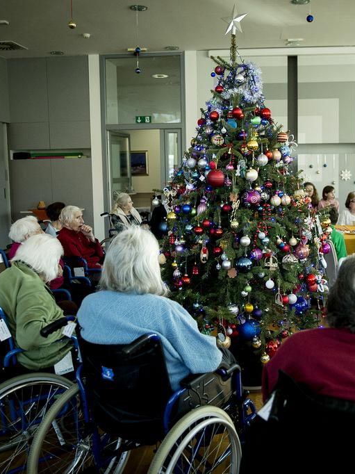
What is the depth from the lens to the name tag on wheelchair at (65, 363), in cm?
254.7
